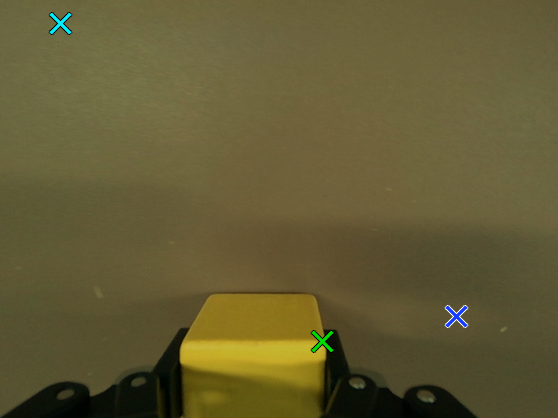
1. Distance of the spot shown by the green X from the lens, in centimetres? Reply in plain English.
Depth: 13.0 centimetres.
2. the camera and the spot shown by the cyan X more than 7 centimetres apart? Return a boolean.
True
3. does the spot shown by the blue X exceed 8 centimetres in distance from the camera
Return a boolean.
True
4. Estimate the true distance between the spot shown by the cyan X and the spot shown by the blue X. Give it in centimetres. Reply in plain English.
Just about 22.2 centimetres.
